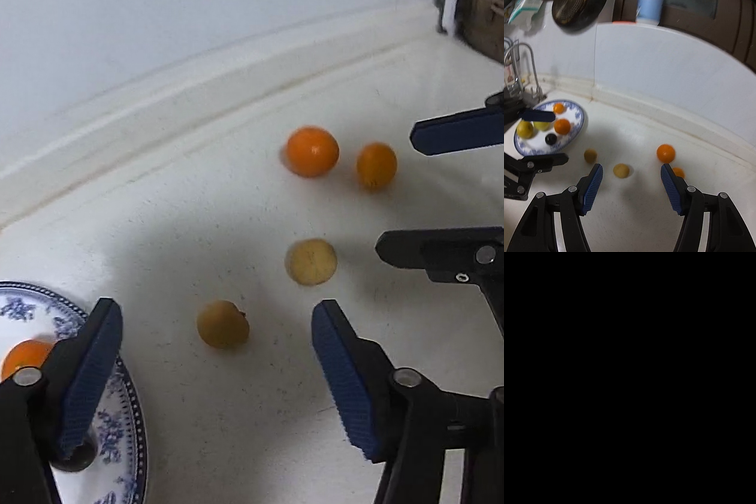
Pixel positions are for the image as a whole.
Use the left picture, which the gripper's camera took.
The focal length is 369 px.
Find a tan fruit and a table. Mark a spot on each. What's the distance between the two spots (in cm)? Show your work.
Tan fruit: at (222, 324), depth ≈ 18.1 cm
Table: at (221, 464), depth ≈ 14.8 cm
Offset across the image ≈ 6.5 cm
Depth offset = 18.1 - 14.8 = 3.3 cm
Total distance = √(offset across the image² + depth offset²) = √(6.5² + 3.3²) = 7.3 cm
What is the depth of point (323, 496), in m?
0.13
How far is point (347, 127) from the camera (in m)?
0.32
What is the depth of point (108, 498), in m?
0.13
